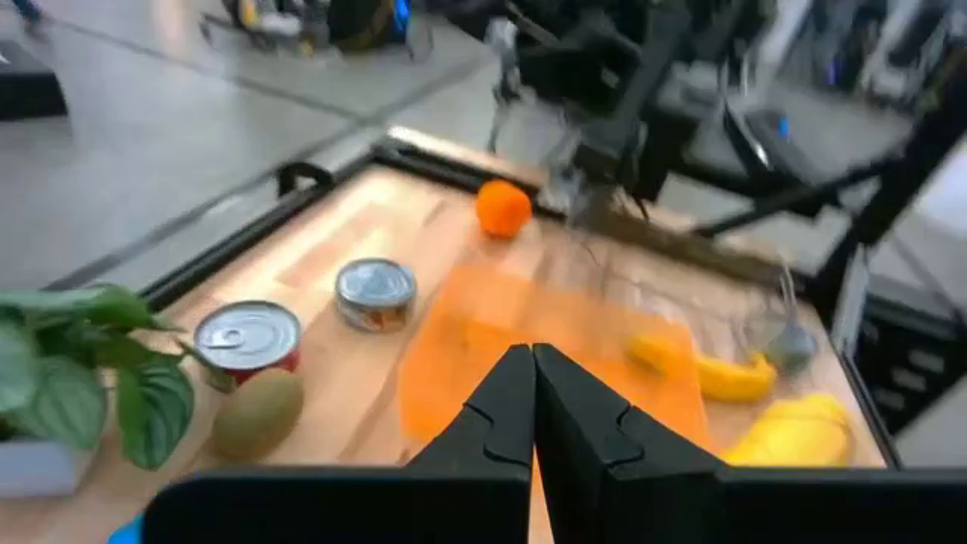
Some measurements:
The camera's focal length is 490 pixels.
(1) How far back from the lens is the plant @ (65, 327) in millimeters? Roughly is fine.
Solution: 299mm.
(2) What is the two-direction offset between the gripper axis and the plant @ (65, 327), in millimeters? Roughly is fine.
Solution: Left: 271mm and down: 76mm.
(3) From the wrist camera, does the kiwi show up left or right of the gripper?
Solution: Left.
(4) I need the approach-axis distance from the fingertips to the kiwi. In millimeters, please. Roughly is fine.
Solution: 198mm.
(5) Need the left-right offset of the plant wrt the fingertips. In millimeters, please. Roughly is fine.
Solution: Left: 271mm.
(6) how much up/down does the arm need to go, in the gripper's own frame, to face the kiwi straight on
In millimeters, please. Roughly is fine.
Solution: Down: 160mm.
